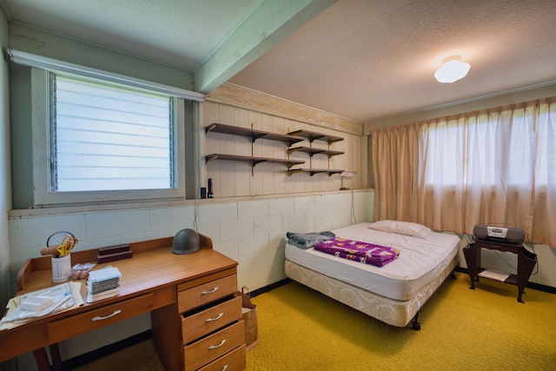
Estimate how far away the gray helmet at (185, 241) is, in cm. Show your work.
Edge pixels: (172, 241), (200, 241)
Physical span ≈ 22.0 cm
Span in pixels = 200 − 172 = 28 px
Focal length ≈ 220 px
Distance from the camera = focal length × physical span ÷ span in pixels = 220 × 22.0 ÷ 28 = 172.9 cm
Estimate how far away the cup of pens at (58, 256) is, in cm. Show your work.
Edge pixels: (64, 231), (54, 283)
Physical span ≈ 31.1 cm
Span in pixels = √((64 − 54)² + (283 − 231)²) = 53 px
Distance from the camera = focal length × physical span ÷ span in pixels = 220 × 31.1 ÷ 53 = 129.1 cm
